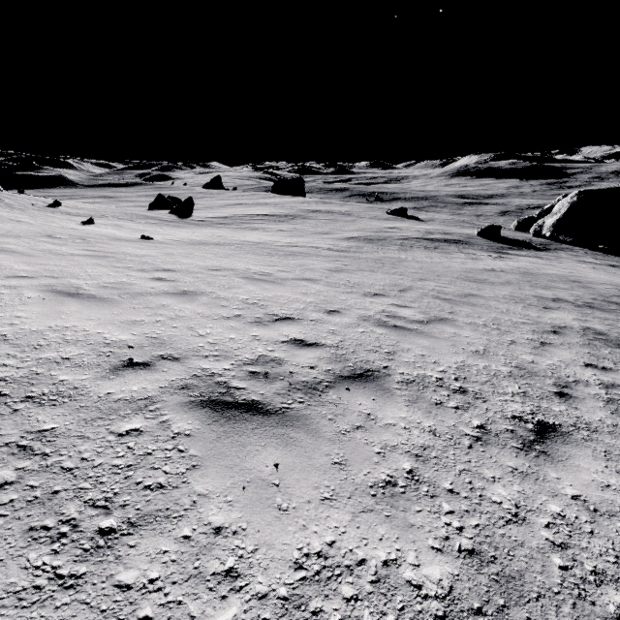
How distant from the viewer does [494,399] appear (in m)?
4.20

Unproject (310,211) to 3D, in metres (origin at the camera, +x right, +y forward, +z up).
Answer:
(0.07, 43.62, 13.84)

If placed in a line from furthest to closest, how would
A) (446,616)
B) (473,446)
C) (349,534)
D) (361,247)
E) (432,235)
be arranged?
1. (432,235)
2. (361,247)
3. (473,446)
4. (349,534)
5. (446,616)

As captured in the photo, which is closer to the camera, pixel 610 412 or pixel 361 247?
pixel 610 412

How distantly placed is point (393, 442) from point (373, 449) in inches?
11.1

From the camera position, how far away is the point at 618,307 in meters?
11.2

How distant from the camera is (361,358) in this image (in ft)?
15.6

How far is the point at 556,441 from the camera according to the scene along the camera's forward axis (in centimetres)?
353

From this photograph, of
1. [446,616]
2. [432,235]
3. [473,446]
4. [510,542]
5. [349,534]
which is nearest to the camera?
[446,616]

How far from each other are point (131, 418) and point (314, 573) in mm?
1920

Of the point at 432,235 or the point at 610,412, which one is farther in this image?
the point at 432,235

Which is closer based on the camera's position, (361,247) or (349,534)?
(349,534)

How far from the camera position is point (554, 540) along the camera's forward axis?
2.35 meters

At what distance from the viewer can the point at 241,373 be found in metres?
3.80

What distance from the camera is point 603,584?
209 cm

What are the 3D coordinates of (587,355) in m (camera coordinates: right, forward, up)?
(6.03, 6.73, -0.98)

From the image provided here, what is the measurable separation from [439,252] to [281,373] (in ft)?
62.8

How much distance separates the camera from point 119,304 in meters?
5.24

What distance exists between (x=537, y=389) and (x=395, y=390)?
243cm

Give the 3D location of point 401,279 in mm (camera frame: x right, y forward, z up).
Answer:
(3518, 11914, 1173)

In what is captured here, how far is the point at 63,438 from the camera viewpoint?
7.84 ft

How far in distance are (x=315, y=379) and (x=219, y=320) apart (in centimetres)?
224

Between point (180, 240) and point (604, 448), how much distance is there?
17.4 meters
